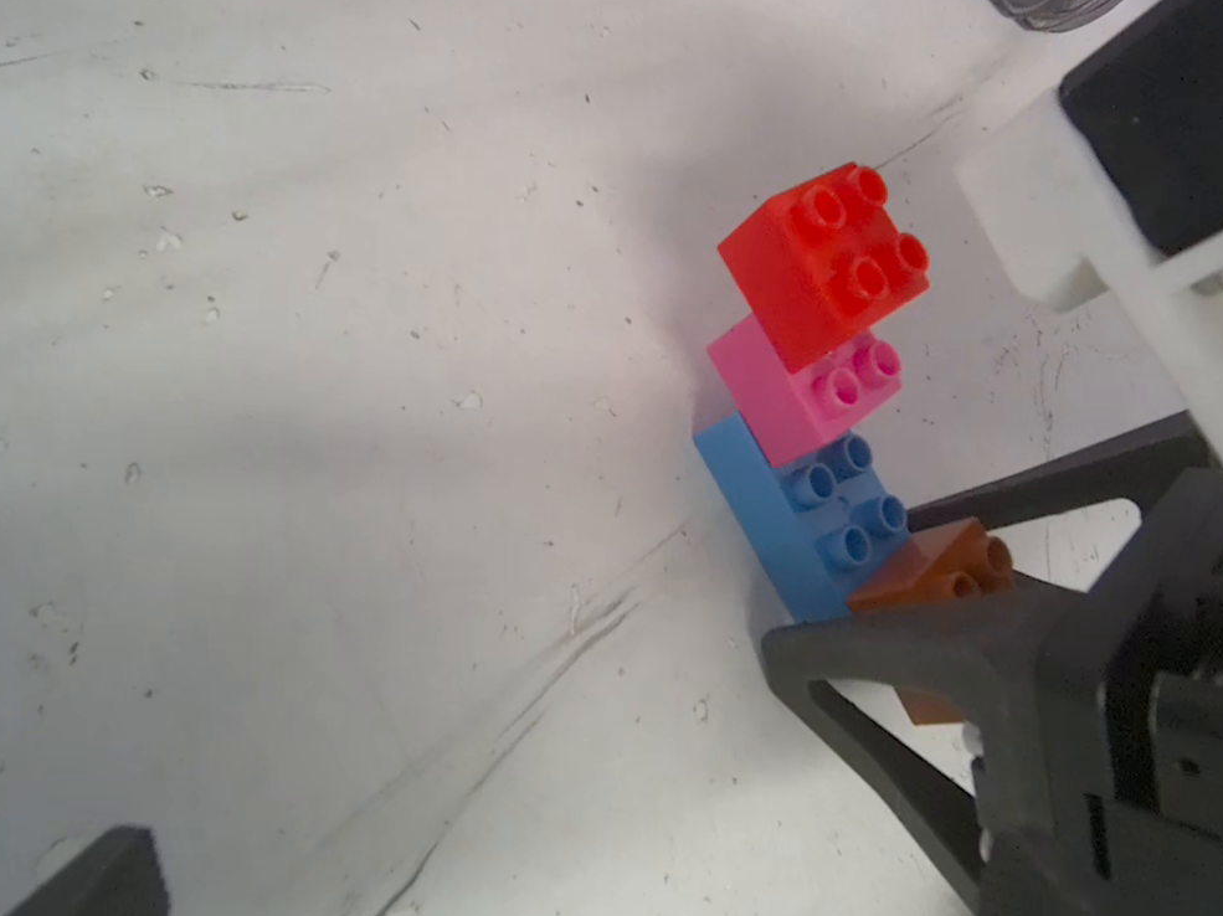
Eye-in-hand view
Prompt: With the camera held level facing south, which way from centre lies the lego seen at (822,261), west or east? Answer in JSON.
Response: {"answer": "west"}

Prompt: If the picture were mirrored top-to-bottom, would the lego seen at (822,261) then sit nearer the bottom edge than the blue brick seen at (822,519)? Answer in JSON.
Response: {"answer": "yes"}

